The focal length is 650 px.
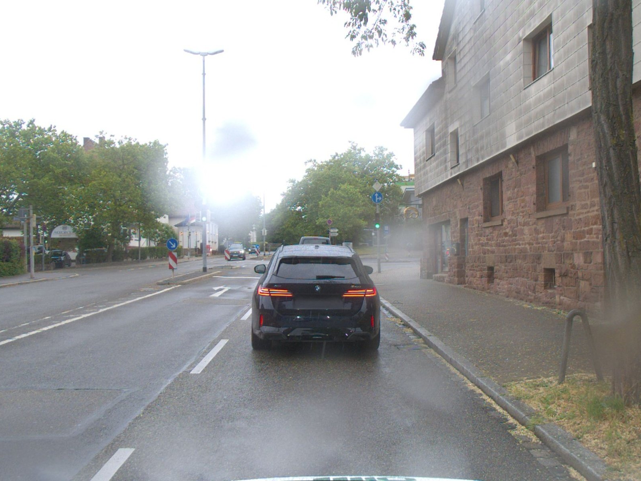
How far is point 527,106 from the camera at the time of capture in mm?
14374

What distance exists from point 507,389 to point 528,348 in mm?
2354

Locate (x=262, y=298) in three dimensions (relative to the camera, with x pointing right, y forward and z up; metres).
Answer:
(-0.76, 8.59, -0.73)

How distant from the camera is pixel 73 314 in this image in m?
13.7

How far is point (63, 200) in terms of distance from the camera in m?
57.6

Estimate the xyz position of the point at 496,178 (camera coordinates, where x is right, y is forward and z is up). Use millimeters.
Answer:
(4940, 18024, 1667)

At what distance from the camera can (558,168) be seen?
14328 mm

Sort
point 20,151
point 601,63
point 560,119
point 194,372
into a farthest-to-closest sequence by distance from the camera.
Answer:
point 20,151, point 560,119, point 194,372, point 601,63

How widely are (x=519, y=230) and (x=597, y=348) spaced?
9632 millimetres

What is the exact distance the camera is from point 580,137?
40.4 ft

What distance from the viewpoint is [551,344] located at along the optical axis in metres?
9.03

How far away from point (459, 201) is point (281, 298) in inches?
534

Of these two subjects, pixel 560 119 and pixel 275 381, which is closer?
pixel 275 381

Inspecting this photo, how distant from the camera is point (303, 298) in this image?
28.3 ft

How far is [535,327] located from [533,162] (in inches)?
196

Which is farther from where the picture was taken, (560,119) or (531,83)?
(531,83)

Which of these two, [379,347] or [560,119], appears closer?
[379,347]

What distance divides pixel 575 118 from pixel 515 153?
3.40 meters

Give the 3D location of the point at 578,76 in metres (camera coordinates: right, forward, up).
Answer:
(4.76, 11.86, 2.88)

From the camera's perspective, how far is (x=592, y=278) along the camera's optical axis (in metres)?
11.7

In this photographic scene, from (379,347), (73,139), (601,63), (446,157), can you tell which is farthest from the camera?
(73,139)

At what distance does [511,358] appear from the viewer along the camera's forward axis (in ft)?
26.7

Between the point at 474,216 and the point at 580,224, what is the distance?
280 inches
